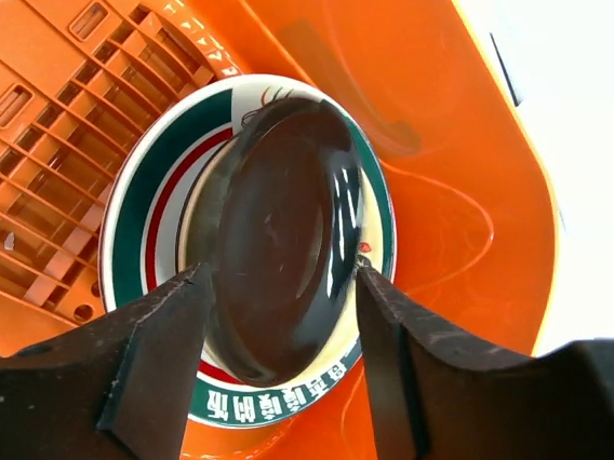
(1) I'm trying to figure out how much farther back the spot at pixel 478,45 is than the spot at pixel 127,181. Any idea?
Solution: The range offset of the spot at pixel 478,45 beyond the spot at pixel 127,181 is 33 millimetres.
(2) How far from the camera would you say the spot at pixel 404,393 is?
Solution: The spot at pixel 404,393 is at a depth of 81 millimetres.
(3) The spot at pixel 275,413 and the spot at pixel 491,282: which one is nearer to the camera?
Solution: Measured from the camera, the closer of the spot at pixel 275,413 and the spot at pixel 491,282 is the spot at pixel 275,413.
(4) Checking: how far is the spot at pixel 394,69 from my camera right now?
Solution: In this image, the depth of the spot at pixel 394,69 is roughly 255 millimetres.
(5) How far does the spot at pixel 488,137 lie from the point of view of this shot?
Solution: Looking through the camera, the spot at pixel 488,137 is about 265 millimetres away.
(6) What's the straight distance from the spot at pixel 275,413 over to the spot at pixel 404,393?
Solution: distance from the spot at pixel 275,413 to the spot at pixel 404,393 is roughly 187 millimetres
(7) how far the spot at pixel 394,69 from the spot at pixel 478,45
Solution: The Euclidean distance from the spot at pixel 394,69 to the spot at pixel 478,45 measures 49 millimetres.
